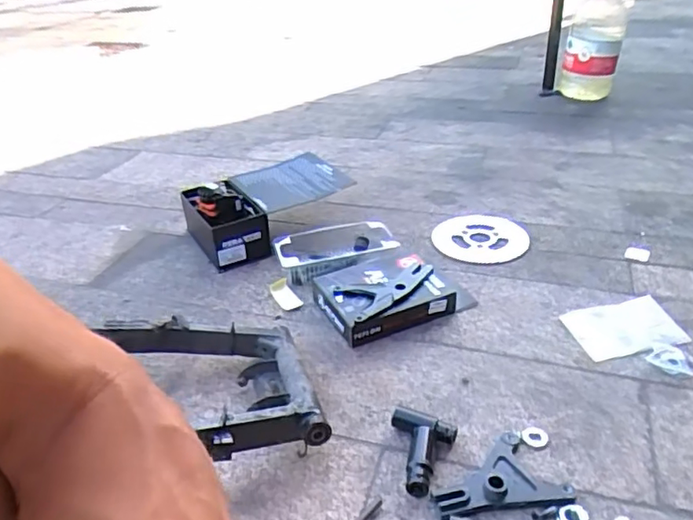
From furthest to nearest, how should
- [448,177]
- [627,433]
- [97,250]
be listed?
[448,177], [97,250], [627,433]

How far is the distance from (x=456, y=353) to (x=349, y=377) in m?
0.156

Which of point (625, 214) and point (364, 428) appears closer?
point (364, 428)

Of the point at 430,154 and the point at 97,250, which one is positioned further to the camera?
the point at 430,154

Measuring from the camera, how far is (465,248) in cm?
105.8

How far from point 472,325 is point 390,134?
79.8 cm

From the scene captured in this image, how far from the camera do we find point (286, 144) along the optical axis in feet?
4.850

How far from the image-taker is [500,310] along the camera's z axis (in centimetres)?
90.2

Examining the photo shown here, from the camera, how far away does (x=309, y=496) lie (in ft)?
2.124

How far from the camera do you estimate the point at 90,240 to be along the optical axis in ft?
3.740

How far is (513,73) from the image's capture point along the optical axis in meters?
1.933

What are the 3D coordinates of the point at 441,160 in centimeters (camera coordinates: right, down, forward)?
(22.0, -22.9, 136.1)

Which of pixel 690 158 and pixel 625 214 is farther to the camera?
pixel 690 158

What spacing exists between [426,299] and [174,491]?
654mm

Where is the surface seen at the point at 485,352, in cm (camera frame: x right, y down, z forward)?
(19.2, 12.8, 82.7)

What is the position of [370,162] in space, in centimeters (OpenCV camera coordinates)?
(5.6, -23.0, 139.5)

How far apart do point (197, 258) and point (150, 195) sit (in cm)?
28.9

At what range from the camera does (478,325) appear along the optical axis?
0.869 metres

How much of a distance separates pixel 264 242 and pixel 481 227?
15.70 inches

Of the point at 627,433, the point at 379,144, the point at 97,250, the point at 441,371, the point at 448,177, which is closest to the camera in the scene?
the point at 627,433

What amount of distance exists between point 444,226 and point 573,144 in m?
0.534

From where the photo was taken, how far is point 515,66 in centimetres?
201.0

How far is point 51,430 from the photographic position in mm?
247
